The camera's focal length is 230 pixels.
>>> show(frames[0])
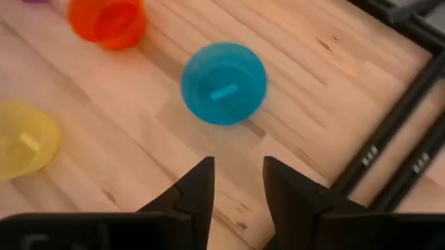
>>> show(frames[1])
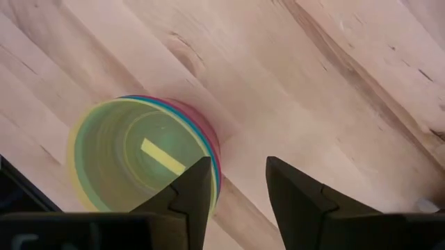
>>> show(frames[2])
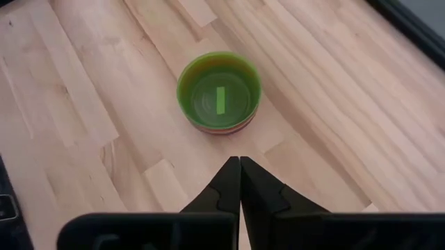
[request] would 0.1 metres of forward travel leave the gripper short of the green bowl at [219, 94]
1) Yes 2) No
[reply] 1)
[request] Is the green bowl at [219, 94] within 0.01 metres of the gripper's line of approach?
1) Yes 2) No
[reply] 2)
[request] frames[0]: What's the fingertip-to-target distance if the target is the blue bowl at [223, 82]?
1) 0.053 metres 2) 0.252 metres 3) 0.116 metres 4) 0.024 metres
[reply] 2)
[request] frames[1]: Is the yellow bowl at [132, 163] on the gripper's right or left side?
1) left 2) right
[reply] 1)
